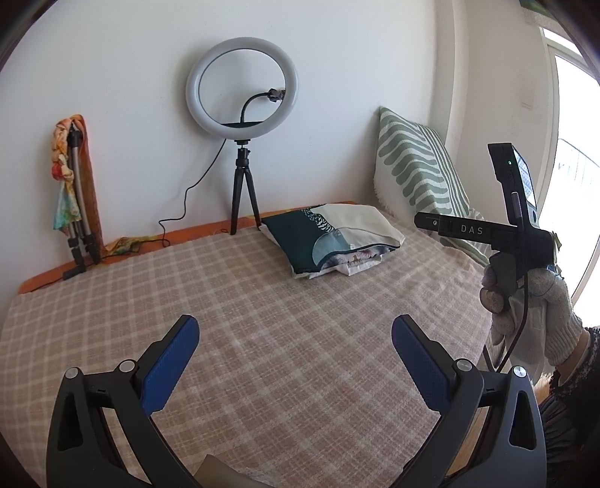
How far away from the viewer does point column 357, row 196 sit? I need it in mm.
Along the camera's viewing axis, point column 357, row 196 is 896 millimeters out.

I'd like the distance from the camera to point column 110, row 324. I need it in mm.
From where the picture was taken, point column 110, row 324 is about 257 millimeters away.

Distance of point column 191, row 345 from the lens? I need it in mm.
The range from the camera to point column 191, row 345 is 93 millimeters.

